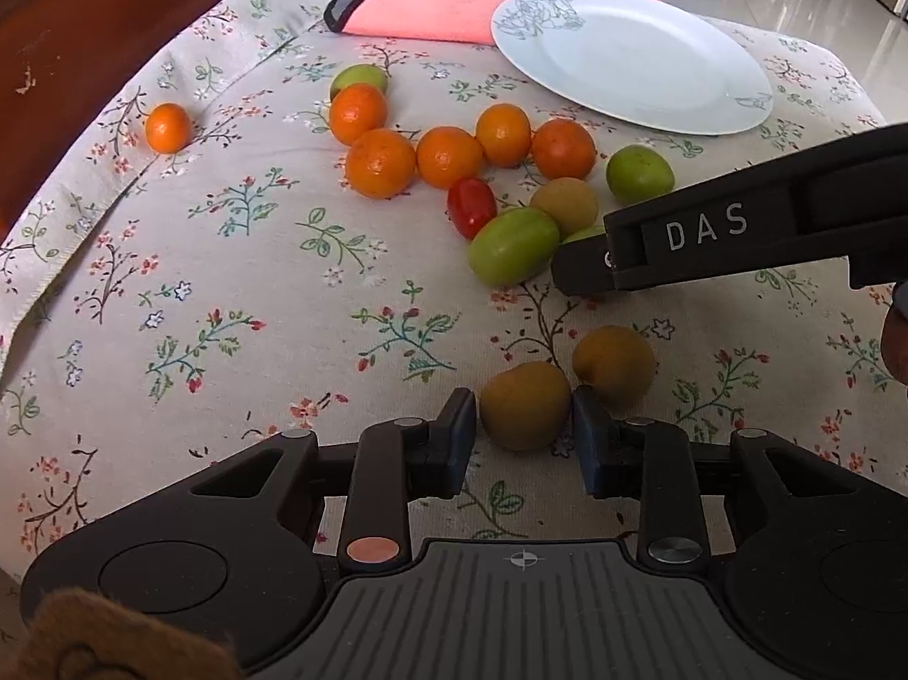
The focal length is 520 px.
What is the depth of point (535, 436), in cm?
14.6
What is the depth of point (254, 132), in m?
0.26
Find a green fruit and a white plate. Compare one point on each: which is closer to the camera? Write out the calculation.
Green fruit: pixel (515, 245), depth ≈ 19.4 cm
White plate: pixel (626, 56), depth ≈ 33.9 cm
Compare the depths: 19.4 < 33.9
Closer: green fruit
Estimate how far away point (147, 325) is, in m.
0.17
